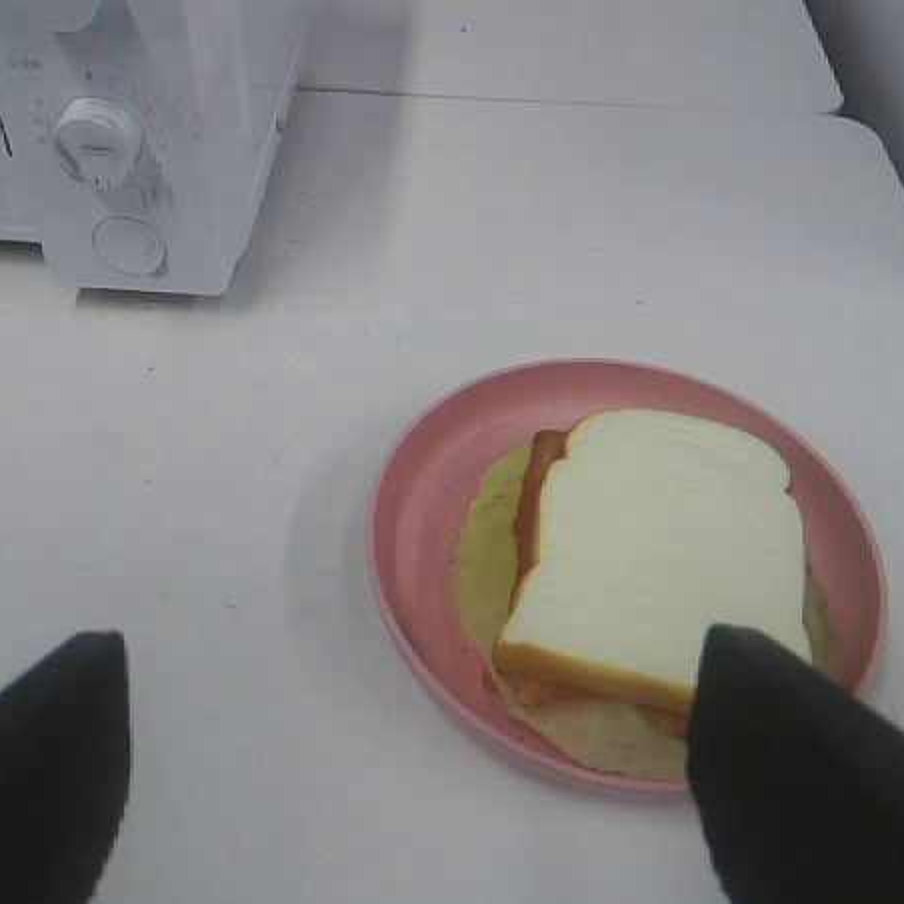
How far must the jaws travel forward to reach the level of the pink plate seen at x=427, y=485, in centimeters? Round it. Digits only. 31
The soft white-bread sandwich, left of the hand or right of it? right
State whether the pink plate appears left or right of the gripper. right
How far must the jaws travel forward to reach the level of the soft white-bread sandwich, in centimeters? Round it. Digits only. 25
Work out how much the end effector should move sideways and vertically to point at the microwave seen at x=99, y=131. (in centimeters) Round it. left: 13, then up: 4
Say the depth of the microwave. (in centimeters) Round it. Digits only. 44
